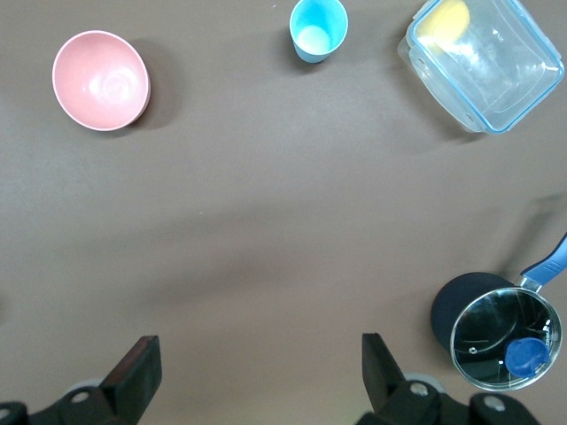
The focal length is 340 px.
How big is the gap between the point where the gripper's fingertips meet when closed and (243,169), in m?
0.418

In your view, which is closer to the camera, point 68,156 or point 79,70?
point 79,70

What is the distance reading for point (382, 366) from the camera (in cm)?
12.0

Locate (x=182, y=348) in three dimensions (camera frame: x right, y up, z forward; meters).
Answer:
(-0.183, -0.238, 0.604)

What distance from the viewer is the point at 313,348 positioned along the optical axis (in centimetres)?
60.6

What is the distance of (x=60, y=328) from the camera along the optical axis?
597 mm

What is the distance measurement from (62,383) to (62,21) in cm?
61.1

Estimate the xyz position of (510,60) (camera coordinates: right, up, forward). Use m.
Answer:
(0.332, 0.226, 0.501)

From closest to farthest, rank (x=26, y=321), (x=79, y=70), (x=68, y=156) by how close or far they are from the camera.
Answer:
1. (x=79, y=70)
2. (x=68, y=156)
3. (x=26, y=321)

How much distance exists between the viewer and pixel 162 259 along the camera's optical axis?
0.579 meters

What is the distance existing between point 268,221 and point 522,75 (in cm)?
44.4

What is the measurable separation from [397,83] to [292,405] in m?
0.585

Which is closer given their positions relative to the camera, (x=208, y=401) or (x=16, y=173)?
(x=16, y=173)

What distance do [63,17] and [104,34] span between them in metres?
0.100

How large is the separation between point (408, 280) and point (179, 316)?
402 millimetres

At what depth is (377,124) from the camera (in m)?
0.547

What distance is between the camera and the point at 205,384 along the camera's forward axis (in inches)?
24.23

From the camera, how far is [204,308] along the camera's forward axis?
1.945 ft

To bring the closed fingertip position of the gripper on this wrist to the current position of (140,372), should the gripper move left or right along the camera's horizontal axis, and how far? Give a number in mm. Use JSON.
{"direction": "left", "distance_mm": 44}

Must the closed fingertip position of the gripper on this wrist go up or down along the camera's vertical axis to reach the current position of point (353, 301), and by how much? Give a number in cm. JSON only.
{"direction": "down", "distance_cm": 9.2}

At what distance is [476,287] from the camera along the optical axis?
0.534 metres

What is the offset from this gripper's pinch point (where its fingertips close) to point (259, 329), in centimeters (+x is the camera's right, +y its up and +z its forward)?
(-3.6, -14.3, 43.6)

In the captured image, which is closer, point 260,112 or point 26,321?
point 260,112

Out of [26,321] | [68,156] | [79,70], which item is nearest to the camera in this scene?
[79,70]

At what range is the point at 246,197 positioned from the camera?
1.849 feet

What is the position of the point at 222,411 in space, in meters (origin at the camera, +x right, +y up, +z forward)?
(-0.115, -0.362, 0.624)

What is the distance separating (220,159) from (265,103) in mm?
115
